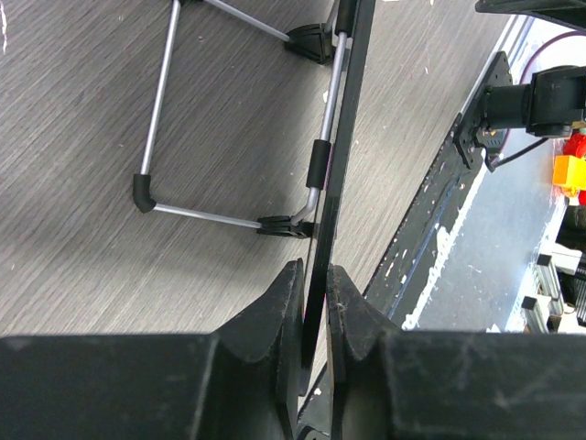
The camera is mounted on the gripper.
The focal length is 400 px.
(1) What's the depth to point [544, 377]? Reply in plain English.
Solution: The camera is separated from point [544, 377] by 3.0 cm.
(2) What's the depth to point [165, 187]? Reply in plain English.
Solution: The camera is separated from point [165, 187] by 28.1 cm.
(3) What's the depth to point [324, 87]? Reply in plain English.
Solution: The camera is separated from point [324, 87] by 36.9 cm.
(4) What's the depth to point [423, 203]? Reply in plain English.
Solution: The camera is separated from point [423, 203] by 51.2 cm.
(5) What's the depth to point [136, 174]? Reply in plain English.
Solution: The camera is separated from point [136, 174] by 26.5 cm.
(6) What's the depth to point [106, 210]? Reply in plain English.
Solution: The camera is separated from point [106, 210] by 25.9 cm.
